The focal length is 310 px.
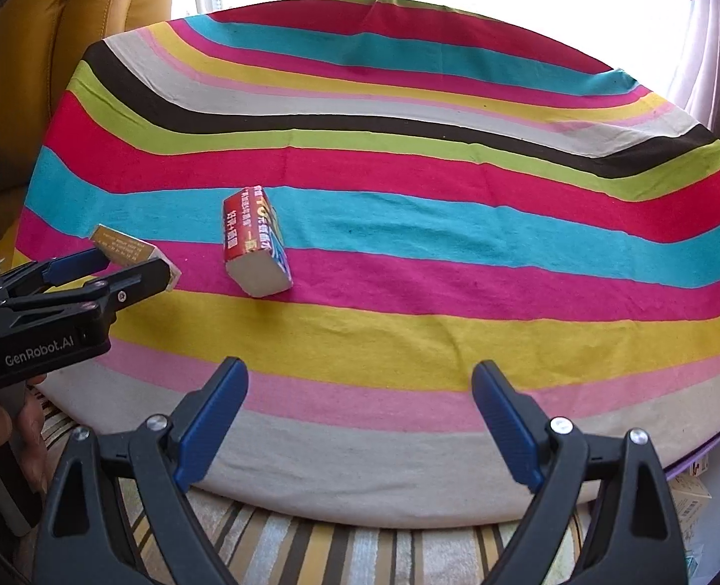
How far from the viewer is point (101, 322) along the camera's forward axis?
0.084 metres

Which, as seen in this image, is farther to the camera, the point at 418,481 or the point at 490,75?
the point at 490,75

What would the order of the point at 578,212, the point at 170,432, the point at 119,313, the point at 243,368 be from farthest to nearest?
the point at 578,212 → the point at 119,313 → the point at 243,368 → the point at 170,432

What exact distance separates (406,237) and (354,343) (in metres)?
0.086

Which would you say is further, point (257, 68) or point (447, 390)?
point (257, 68)

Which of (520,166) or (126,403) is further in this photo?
(520,166)

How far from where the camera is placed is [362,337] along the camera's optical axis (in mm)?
170

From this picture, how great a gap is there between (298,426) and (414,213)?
166 mm

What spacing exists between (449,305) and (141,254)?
182mm

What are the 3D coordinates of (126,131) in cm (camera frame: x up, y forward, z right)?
(18.8, 25.1, -28.3)

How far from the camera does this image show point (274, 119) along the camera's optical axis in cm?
31.4

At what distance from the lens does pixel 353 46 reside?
1.244ft

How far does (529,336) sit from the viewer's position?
0.170 m

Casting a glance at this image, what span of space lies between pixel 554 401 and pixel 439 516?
0.092 m

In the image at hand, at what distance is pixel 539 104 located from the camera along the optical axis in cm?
36.8

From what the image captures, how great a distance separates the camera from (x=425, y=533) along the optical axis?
0.386 ft

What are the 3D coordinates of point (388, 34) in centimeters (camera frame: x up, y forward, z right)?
(41.3, 36.4, 4.6)

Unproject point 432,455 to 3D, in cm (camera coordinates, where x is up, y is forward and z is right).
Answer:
(-8.2, 13.5, 3.6)

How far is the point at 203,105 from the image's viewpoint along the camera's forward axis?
317mm

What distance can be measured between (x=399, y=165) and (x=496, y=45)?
0.368m

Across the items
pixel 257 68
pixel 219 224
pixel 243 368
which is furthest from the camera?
pixel 257 68

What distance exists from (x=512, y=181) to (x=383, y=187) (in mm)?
130

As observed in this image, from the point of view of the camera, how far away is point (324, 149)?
0.273 metres
